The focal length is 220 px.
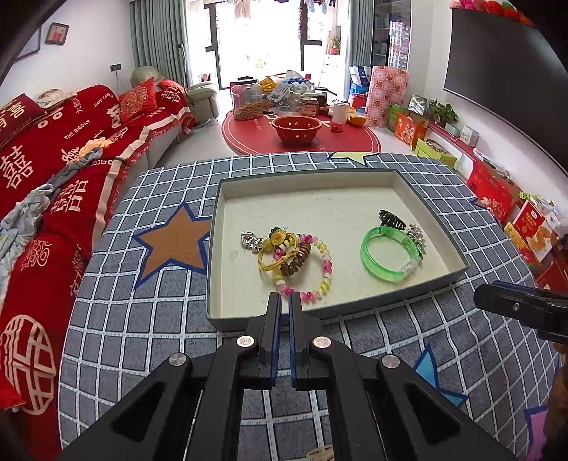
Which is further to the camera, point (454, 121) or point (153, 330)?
point (454, 121)

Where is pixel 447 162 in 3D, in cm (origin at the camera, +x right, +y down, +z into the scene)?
(138.5, -68.7, 141.6)

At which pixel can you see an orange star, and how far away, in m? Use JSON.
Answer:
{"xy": [174, 244], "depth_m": 0.263}

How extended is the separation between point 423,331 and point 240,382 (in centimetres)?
20.2

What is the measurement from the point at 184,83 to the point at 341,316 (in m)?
3.361

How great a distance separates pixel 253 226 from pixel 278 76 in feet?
4.750

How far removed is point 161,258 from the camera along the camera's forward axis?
0.247m

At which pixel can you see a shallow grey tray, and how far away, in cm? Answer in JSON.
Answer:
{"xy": [227, 184], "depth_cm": 30.6}

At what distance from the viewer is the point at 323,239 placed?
26.3 centimetres

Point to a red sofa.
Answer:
[53, 170]

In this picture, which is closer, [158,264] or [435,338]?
[435,338]

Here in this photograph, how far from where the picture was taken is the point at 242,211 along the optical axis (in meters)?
0.300

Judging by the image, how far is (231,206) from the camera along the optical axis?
309 millimetres

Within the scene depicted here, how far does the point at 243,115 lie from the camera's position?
37.61 inches

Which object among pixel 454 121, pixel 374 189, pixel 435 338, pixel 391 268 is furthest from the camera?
pixel 454 121

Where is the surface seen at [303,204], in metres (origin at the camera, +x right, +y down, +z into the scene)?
(0.024, -0.055, 0.308)

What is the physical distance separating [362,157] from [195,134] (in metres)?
2.177

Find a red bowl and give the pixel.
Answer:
(296,127)

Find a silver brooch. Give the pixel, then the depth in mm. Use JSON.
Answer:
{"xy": [417, 235], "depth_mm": 249}

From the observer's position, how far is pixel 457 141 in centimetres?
137.7

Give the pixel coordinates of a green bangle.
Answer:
(388, 253)

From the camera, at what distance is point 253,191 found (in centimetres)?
31.8

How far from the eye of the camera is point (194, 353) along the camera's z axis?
17.4 cm
